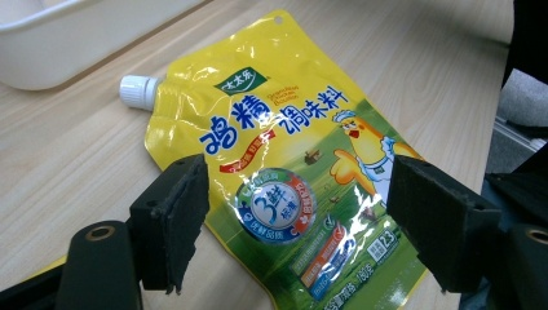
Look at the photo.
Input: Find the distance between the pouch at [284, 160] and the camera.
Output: ~161 mm
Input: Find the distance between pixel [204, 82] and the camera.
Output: ~188 mm
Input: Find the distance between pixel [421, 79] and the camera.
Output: ~256 mm
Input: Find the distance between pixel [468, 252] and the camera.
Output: ~69 mm
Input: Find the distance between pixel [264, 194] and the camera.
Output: ~151 mm
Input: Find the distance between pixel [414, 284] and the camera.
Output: ~143 mm
